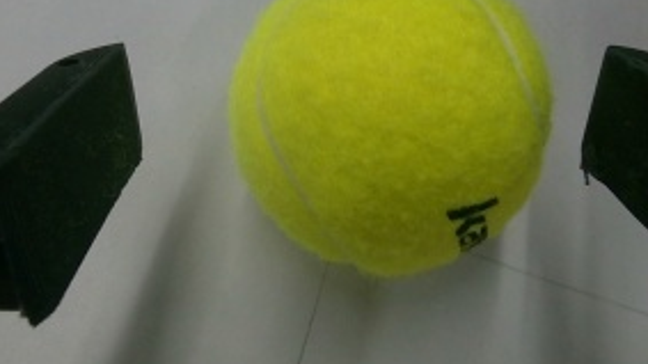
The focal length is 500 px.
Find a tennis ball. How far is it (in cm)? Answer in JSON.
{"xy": [392, 95], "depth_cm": 7.8}
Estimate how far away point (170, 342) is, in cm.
11.1
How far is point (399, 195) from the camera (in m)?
0.079
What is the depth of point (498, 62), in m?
0.083
